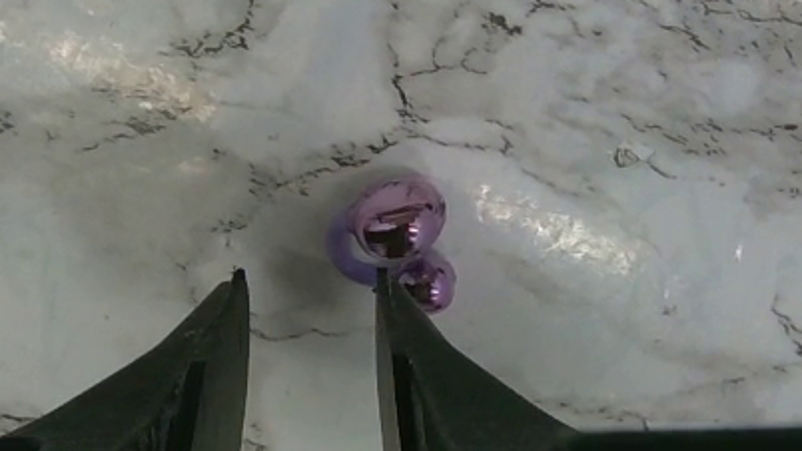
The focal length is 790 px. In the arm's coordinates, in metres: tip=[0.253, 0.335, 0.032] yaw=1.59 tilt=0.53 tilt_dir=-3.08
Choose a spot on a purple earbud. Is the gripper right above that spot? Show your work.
Purple earbud: pixel (392, 224)
Where the gripper would land: (315, 265)
Error right in the picture ≈ 0.016 m
Error up in the picture ≈ 0.015 m
Picture right, in the arm's axes = (cos(yaw), sin(yaw)) = (cos(1.59), sin(1.59)) = (-0.019, 1.000)
Picture up, in the arm's axes = (-sin(yaw), cos(yaw)) = (-1.000, -0.019)
Move = error right · picture right + error up · picture up = 0.016 · (-0.019, 1.000) + 0.015 · (-1.000, -0.019) = (-0.015, 0.016) m
New position = tip + move = (0.253, 0.335) + (-0.015, 0.016) = (0.238, 0.351) m
Distance to move = √((-0.015)² + 0.016²) = 0.022 m
Lined up (within 0.02 m)? 0.022 ≥ 0.02, so no
